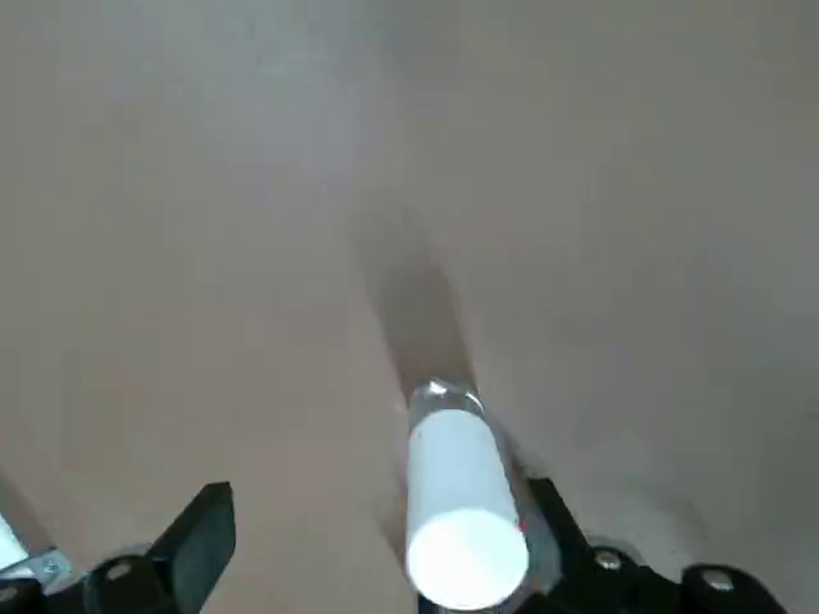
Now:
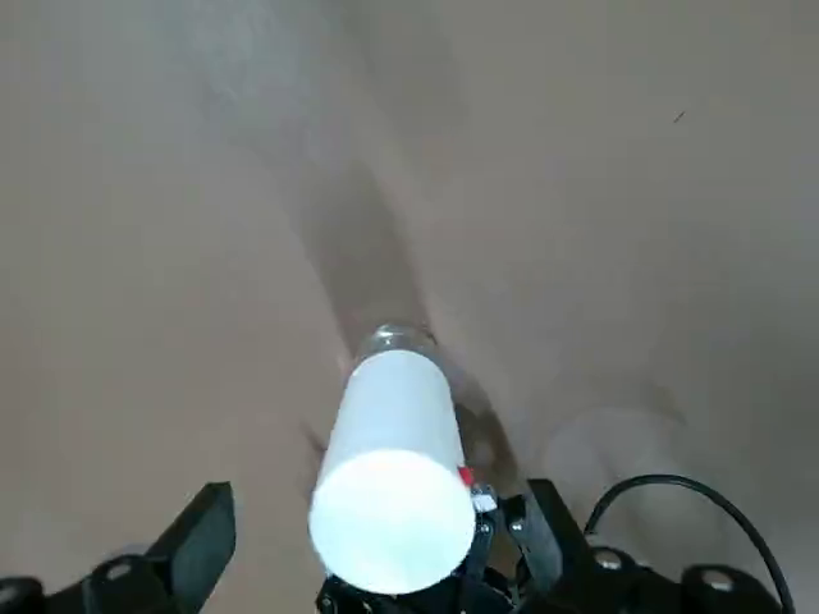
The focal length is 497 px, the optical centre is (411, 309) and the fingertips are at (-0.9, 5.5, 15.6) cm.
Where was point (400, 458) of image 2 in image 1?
[476, 516]
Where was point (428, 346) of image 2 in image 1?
[477, 404]
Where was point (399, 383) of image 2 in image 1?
[461, 443]
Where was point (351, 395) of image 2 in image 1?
[422, 453]
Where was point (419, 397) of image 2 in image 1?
[480, 459]
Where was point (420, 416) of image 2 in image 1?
[484, 478]
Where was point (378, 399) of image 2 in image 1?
[451, 461]
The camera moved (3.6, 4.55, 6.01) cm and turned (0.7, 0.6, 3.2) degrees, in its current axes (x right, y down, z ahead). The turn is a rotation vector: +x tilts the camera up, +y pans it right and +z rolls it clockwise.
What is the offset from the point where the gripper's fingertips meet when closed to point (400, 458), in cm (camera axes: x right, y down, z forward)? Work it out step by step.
Match in image 1: (476, 516)
Lens distortion: small
Corrected for the turn = (476, 516) rotated by (-0.7, -0.6, -3.2) degrees = (483, 519)
Disparity in x = 483 - 400 = 83 px
Pixels from centre = 483 - 411 = 72 px
Depth = (focal length × move right - pixels from centre × move ahead) / disparity = (497 × 3.6 - 72 × 6.01) / 83 = (1789.2 - 432.72) / 83 = 1356.48 / 83 = 16.3 cm
Right of the camera = (x - centre x) × depth / focal length = (400 - 411) × 16.3 / 497 = -0.4 cm
Down from the camera = (y - centre y) × depth / focal length = (458 - 309) × 16.3 / 497 = 4.9 cm
From the fingertips = (right, down, depth) - fingertips = (-0.4, 4.9, 16.3) - (-0.9, 5.5, 15.6) = (0.5, -0.6, 0.7) cm
Is that point where the fingertips would close? maybe
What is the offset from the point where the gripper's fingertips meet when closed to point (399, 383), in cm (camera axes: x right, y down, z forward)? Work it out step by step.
Match in image 1: (461, 443)
Lens distortion: small
Corrected for the turn = (461, 443) rotated by (-0.7, -0.6, -3.2) degrees = (463, 447)
Disparity in x = 463 - 399 = 64 px
Pixels from centre = 463 - 411 = 52 px
Depth = (focal length × move right - pixels from centre × move ahead) / disparity = (497 × 3.6 - 52 × 6.01) / 64 = (1789.2 - 312.52) / 64 = 1476.68 / 64 = 23.1 cm
Right of the camera = (x - centre x) × depth / focal length = (399 - 411) × 23.1 / 497 = -0.6 cm
Down from the camera = (y - centre y) × depth / focal length = (383 - 309) × 23.1 / 497 = 3.4 cm
From the fingertips = (right, down, depth) - fingertips = (-0.6, 3.4, 23.1) - (-0.9, 5.5, 15.6) = (0.3, -2.1, 7.5) cm
Is that point where the fingertips would close? no
